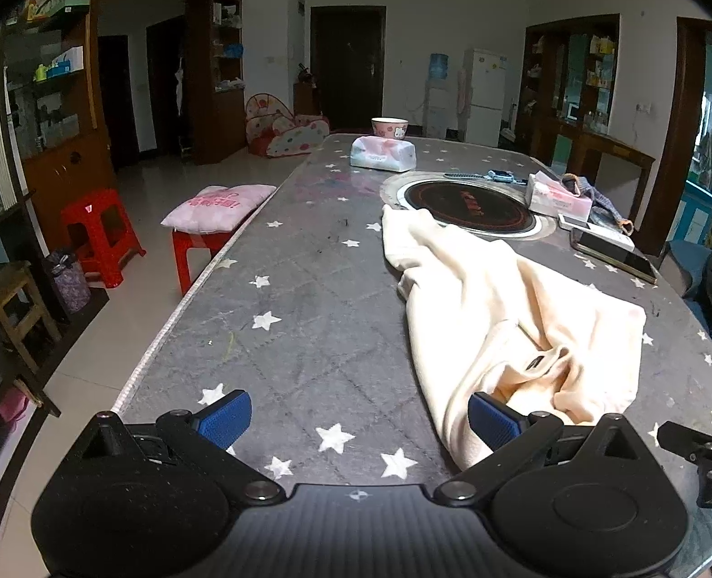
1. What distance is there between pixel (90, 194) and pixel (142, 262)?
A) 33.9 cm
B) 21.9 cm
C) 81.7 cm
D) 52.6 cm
D)
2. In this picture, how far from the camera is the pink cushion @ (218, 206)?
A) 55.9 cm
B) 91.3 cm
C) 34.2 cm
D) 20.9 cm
B)
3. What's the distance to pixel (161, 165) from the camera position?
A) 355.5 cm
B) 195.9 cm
A)
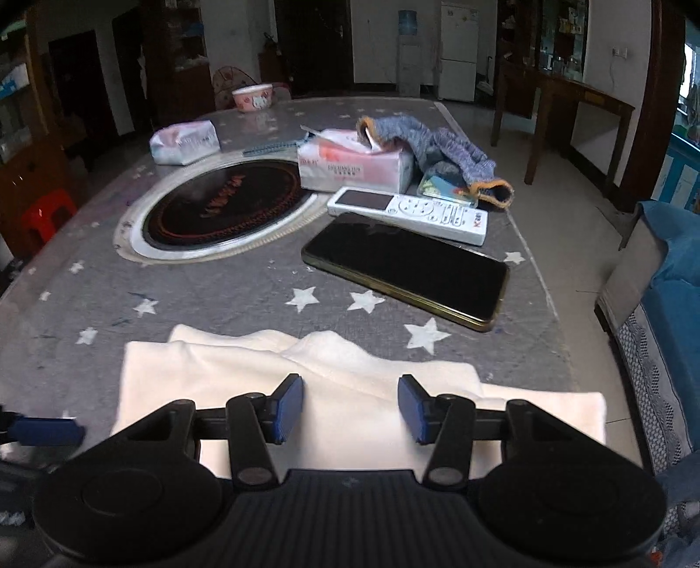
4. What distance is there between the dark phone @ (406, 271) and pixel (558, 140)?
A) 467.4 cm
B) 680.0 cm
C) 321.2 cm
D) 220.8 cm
C)
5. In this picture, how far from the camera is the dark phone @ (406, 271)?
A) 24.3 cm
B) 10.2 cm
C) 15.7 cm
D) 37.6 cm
A)
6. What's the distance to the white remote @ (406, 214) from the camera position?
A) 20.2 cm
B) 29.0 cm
B)
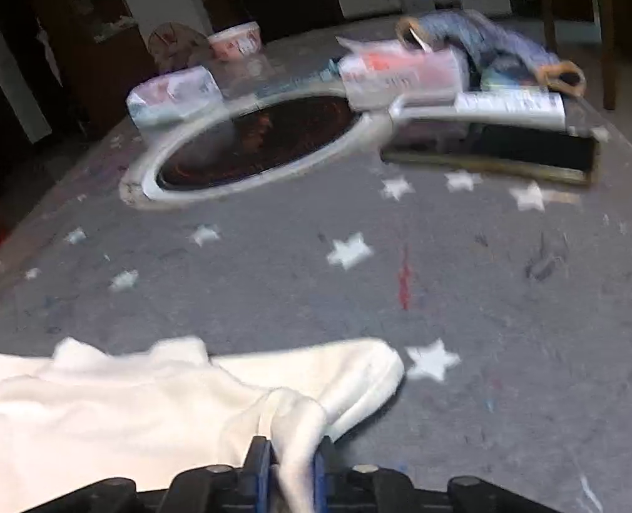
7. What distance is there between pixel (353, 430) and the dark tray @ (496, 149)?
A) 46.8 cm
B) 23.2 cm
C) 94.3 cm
B)
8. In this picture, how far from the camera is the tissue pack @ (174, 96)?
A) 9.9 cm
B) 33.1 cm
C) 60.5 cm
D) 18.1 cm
C)
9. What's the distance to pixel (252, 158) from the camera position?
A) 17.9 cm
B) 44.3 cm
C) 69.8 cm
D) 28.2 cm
B)
